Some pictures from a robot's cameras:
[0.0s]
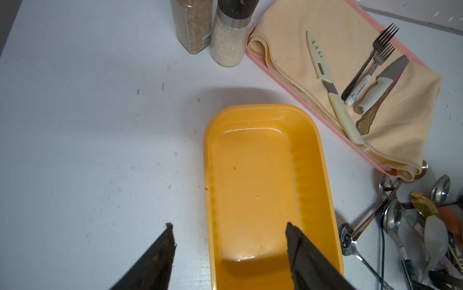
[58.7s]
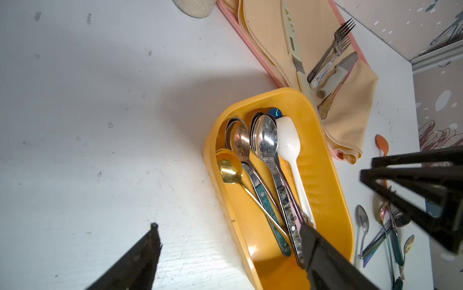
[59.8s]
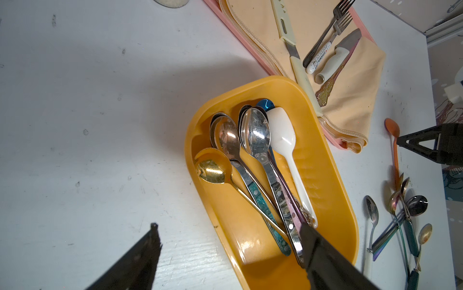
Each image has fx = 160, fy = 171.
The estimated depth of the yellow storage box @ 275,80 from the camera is 18.3 centimeters.
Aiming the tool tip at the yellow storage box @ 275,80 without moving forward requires 5.1 centimeters to the right and 6.3 centimeters up.
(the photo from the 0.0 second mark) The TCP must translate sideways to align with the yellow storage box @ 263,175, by 5.6 centimeters to the right.
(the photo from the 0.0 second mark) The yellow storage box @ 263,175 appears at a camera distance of 26.9 centimeters.
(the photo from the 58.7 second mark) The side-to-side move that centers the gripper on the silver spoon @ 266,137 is 5.0 centimeters to the right.
